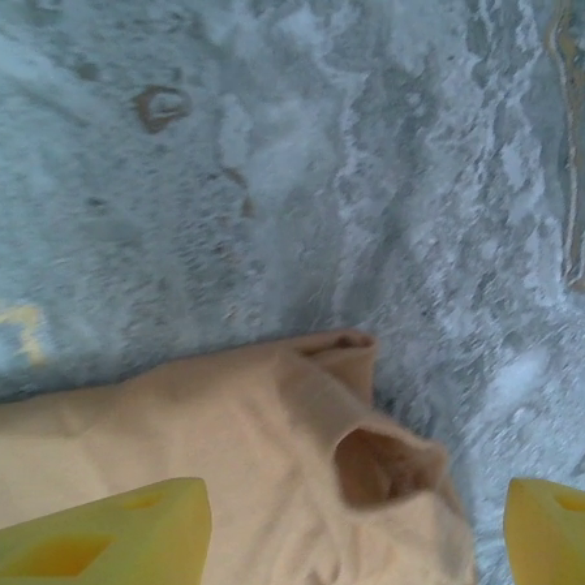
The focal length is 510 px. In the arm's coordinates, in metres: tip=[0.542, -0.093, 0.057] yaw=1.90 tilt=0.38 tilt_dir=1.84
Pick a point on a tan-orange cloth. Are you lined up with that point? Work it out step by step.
Tan-orange cloth: at (312, 554)
Spot straight below the gripper: (328, 452)
Gap right in the picture ≈ 0.000 m
Gap up in the picture ≈ -0.055 m
Picture right, in the arm's axes = (cos(yaw), sin(yaw)) = (cos(1.90), sin(1.90)) = (-0.323, 0.946)
Picture up, in the arm's axes = (-sin(yaw), cos(yaw)) = (-0.946, -0.323)
Move = gap right × picture right + gap up × picture up = 0.000 × (-0.323, 0.946) + (-0.055) × (-0.946, -0.323) = (0.052, 0.018) m
New position = tip + move = (0.542, -0.093) + (0.052, 0.018) = (0.594, -0.075) m
Distance to move = √(0.052² + 0.018²) = 0.055 m
Lined up (within 0.02 m)? 0.055 ≥ 0.02, so no
